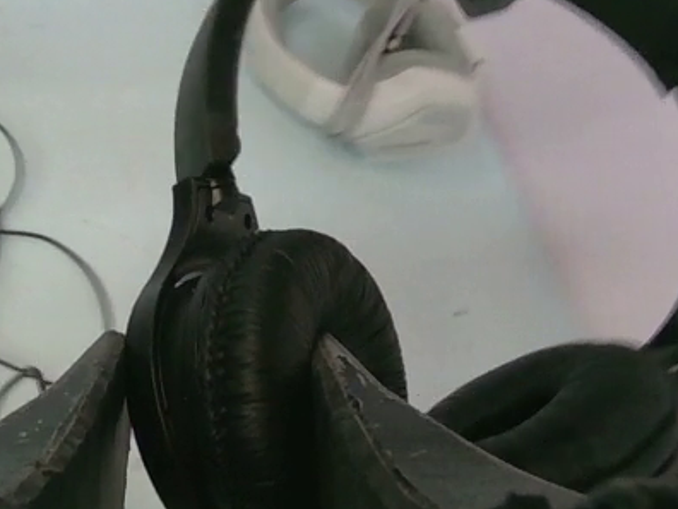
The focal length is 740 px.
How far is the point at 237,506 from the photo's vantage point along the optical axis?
0.12m

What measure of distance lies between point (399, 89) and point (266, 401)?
1.559 ft

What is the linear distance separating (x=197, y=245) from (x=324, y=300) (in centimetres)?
2.6

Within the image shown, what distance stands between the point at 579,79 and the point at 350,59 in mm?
206

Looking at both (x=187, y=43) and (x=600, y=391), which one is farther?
(x=187, y=43)

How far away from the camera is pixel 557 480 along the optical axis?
151mm

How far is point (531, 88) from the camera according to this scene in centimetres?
72.9

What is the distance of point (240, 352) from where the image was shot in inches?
4.82

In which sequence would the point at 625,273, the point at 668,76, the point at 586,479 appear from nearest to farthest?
1. the point at 586,479
2. the point at 668,76
3. the point at 625,273

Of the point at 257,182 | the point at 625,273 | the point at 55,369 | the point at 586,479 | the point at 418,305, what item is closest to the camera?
the point at 586,479

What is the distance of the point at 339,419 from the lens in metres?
0.10

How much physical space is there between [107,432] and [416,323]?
1.631 ft

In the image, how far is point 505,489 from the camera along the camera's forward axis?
0.247 feet

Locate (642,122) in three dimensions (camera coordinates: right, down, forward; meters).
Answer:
(0.246, -0.109, 0.653)

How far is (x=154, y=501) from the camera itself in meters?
0.41

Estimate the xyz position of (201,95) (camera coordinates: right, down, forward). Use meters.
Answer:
(-0.030, -0.034, 0.156)

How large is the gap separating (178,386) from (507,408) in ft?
0.27

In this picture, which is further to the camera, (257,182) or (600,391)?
(257,182)

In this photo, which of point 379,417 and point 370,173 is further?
point 370,173

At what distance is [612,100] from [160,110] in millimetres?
387

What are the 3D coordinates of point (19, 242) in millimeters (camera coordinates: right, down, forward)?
(-196, -7, 429)

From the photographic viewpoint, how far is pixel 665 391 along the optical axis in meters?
0.17

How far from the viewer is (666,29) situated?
0.722 ft
